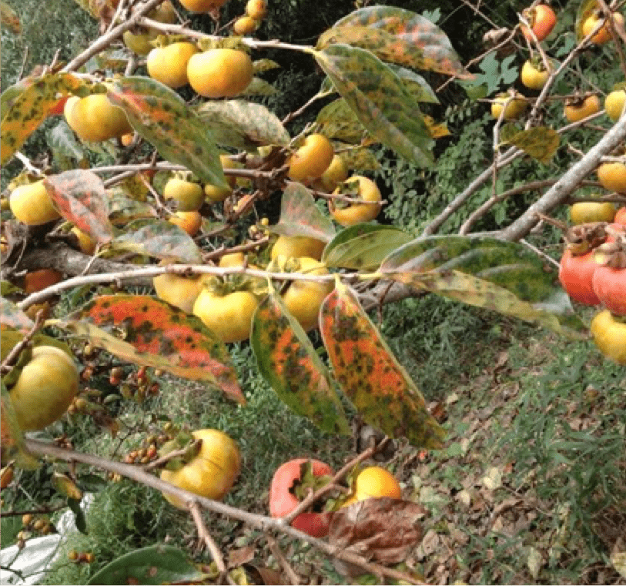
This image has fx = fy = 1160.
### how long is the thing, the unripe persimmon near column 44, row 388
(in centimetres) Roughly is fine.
7

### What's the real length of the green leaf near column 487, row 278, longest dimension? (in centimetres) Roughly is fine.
14

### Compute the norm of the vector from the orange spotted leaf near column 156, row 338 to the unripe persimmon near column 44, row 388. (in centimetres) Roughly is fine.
9

